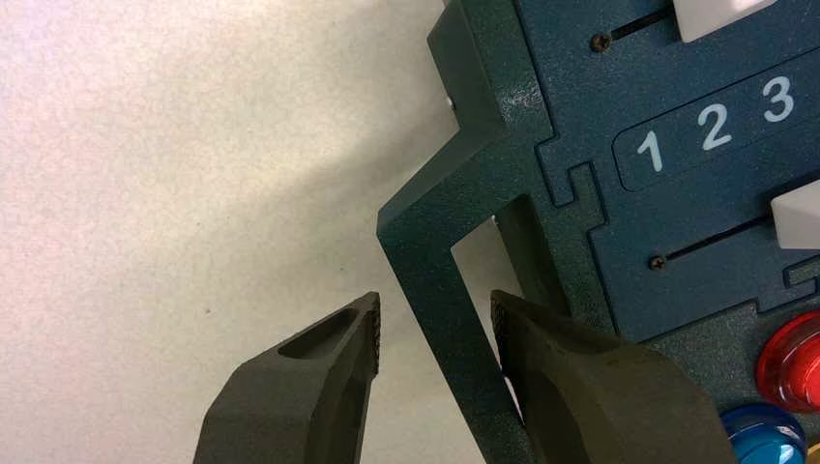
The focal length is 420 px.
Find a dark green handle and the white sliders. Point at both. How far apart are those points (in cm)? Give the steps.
Dark green handle: at (446, 320), depth ≈ 10.7 cm
White sliders: at (801, 216), depth ≈ 9.4 cm
Offset in the image plane ≈ 8.4 cm
Depth offset = 10.7 − 9.4 = 1.3 cm
Total distance = √(offset in the image plane² + depth offset²) = √(8.4² + 1.3²) = 8.5 cm
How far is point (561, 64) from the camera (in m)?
0.092
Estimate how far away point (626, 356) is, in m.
0.085
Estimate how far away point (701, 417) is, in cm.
7.0
